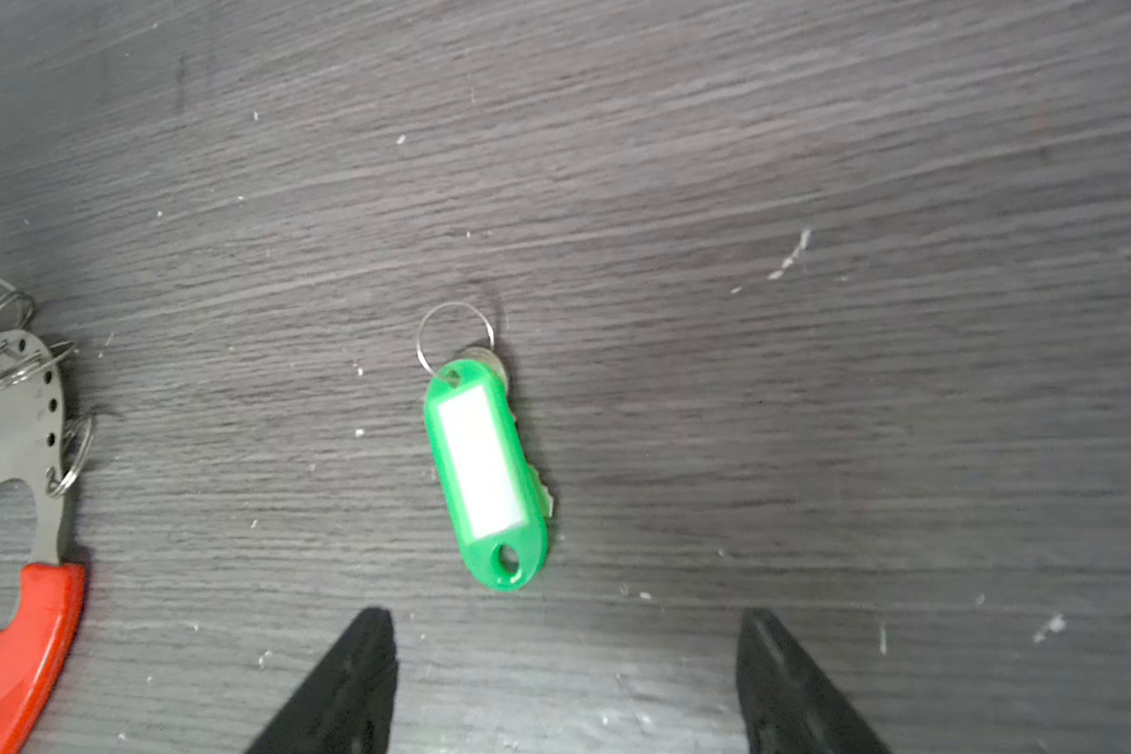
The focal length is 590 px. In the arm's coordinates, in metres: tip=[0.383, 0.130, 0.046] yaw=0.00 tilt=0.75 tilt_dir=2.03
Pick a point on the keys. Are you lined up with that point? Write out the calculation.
Keys: at (485, 471)
Going straight down, the gripper lands at: (618, 587)
Offset right in the picture ≈ -0.029 m
Offset up in the picture ≈ 0.022 m
Picture right, in the arm's axes = (cos(yaw), sin(yaw)) = (cos(0.00), sin(0.00)) = (1.000, 0.000)
Picture up, in the arm's axes = (-sin(yaw), cos(yaw)) = (0.000, 1.000)
Move = offset right × picture right + offset up × picture up = -0.029 × (1.000, 0.000) + 0.022 × (0.000, 1.000) = (-0.029, 0.022) m
Target = tip + move = (0.383, 0.130) + (-0.029, 0.022) = (0.354, 0.152) m
Distance to move = √((-0.029)² + 0.022²) = 0.036 m
Lined up (within 0.02 m)? 0.036 ≥ 0.02, so no
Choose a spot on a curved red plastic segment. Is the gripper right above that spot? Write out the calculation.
Curved red plastic segment: at (3, 672)
Going straight down, the gripper lands at: (618, 587)
Offset right in the picture ≈ -0.187 m
Offset up in the picture ≈ -0.035 m
Picture right, in the arm's axes = (cos(yaw), sin(yaw)) = (cos(0.00), sin(0.00)) = (1.000, 0.000)
Picture up, in the arm's axes = (-sin(yaw), cos(yaw)) = (0.000, 1.000)
Move = offset right × picture right + offset up × picture up = -0.187 × (1.000, 0.000) + (-0.035) × (0.000, 1.000) = (-0.187, -0.035) m
Target = tip + move = (0.383, 0.130) + (-0.187, -0.035) = (0.196, 0.095) m
Distance to move = √((-0.187)² + (-0.035)²) = 0.190 m
Lined up (within 0.02 m)? 0.190 ≥ 0.02, so no
